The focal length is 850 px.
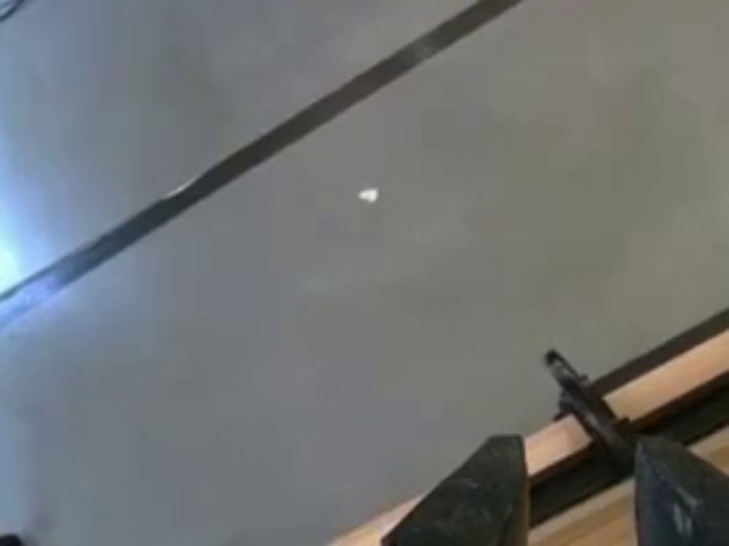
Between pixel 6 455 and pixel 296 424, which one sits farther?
pixel 6 455

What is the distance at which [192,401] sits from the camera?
1788 mm

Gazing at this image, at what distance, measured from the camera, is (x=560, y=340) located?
4.687 ft

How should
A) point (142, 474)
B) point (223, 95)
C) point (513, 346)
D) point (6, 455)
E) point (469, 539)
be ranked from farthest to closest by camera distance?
point (223, 95) > point (6, 455) > point (142, 474) > point (513, 346) > point (469, 539)

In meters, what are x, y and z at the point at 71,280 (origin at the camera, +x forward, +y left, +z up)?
(2.159, 0.681, -0.024)

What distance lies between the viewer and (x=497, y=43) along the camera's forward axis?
1824 millimetres

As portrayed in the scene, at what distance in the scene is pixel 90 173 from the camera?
2318mm

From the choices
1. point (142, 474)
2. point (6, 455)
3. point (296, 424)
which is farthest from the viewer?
point (6, 455)

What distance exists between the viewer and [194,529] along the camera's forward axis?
1640mm

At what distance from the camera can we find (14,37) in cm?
282.1

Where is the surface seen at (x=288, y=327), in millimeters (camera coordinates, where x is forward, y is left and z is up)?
(1748, 145, -112)

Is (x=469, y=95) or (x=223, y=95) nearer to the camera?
(x=469, y=95)

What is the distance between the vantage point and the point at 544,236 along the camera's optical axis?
60.63 inches

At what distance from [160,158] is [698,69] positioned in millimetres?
1304

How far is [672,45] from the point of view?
1.59 m

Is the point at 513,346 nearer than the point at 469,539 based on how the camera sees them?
No

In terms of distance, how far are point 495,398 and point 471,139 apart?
1.865 ft

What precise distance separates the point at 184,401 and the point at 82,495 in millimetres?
286

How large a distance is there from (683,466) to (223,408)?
5.578 feet

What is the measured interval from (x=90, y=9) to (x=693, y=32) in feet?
5.98

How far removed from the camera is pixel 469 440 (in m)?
1.43

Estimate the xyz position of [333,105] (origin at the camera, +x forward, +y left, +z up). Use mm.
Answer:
(1991, 62, 377)

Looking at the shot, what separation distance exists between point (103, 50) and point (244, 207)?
868mm
